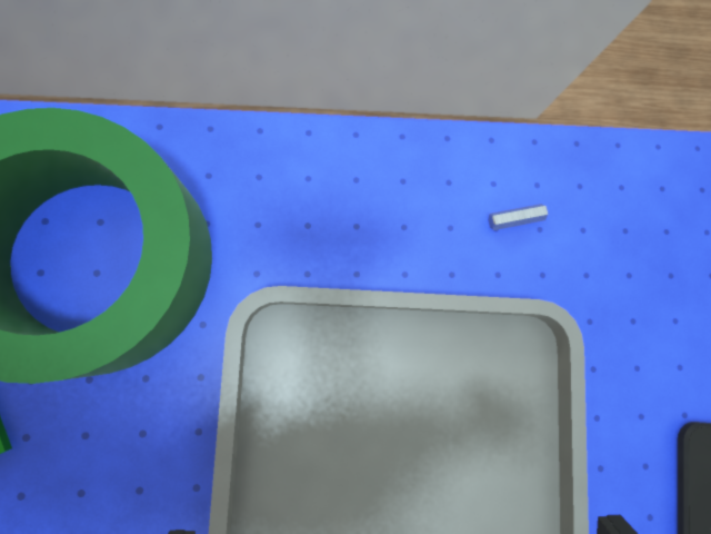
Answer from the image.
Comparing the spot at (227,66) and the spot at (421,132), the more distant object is the spot at (227,66).
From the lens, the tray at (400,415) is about 25.6 centimeters away.
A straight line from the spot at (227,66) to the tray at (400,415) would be 70.5 centimeters long.
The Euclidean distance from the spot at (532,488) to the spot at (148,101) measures 90.0 centimeters.
